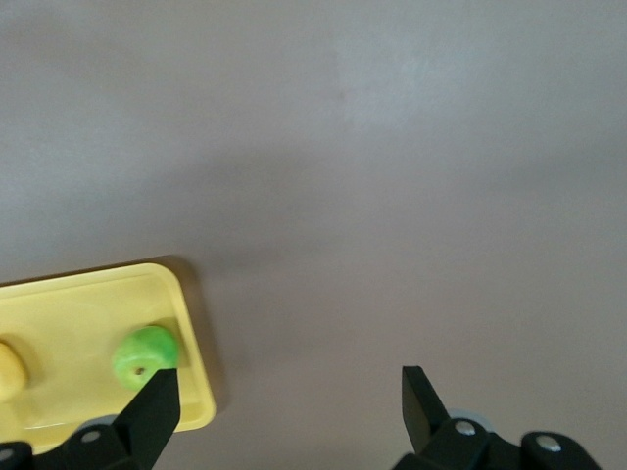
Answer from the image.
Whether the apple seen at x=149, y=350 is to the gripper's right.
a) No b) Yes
a)
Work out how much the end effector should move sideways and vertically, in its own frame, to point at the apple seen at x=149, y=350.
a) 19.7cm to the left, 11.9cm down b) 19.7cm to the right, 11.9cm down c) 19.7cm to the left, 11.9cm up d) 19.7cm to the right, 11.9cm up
a)
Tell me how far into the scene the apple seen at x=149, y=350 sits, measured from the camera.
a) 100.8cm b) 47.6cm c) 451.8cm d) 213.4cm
b)
